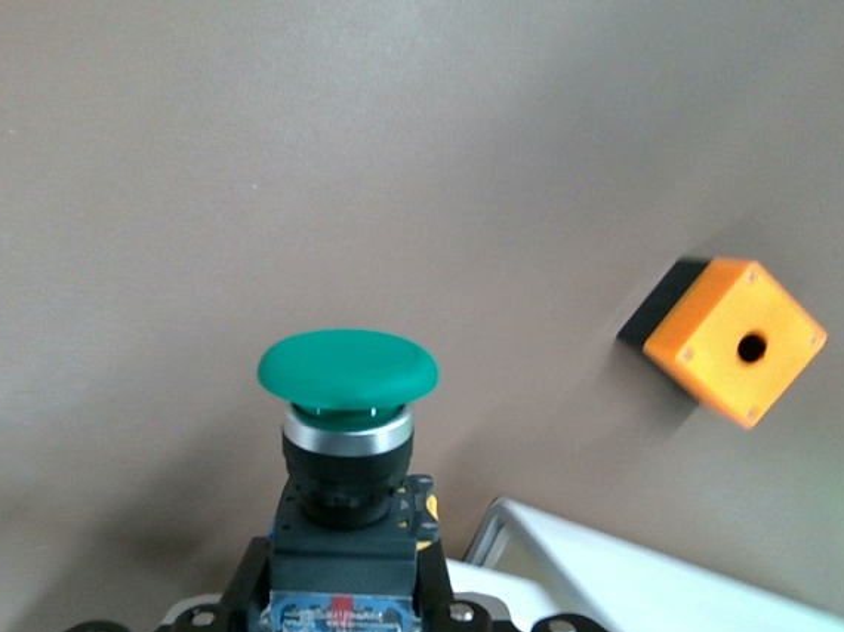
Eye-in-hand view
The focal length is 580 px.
[request] Turning the image 90 degrees counterclockwise, in which half would the orange box near (726, 339) land, top or bottom?
[reply] top
[request] Would someone who claims the orange box near (726, 339) lies left of the image centre be mistaken?
[reply] yes
